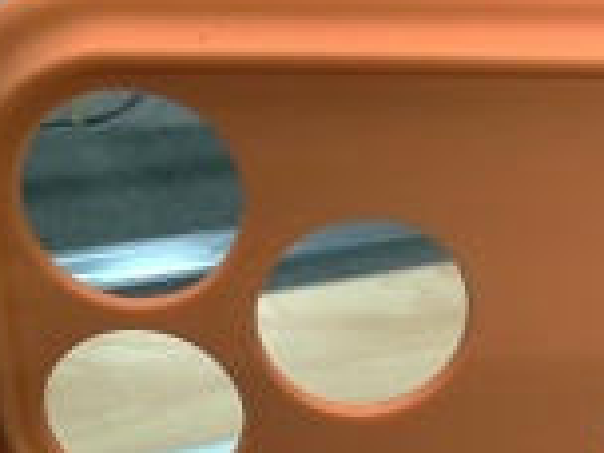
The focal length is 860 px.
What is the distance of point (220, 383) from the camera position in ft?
1.477

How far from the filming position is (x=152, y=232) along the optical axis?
144.3 cm

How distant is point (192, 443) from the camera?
418mm

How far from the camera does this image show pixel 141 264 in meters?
1.367

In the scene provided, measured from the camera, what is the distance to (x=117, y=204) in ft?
4.870

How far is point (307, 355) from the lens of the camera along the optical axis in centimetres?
47.3

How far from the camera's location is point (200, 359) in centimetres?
45.9

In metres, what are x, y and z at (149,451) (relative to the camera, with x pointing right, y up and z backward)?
(-0.075, -0.110, -0.410)

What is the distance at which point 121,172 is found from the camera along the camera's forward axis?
5.068ft

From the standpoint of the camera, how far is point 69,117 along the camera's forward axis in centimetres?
162.9
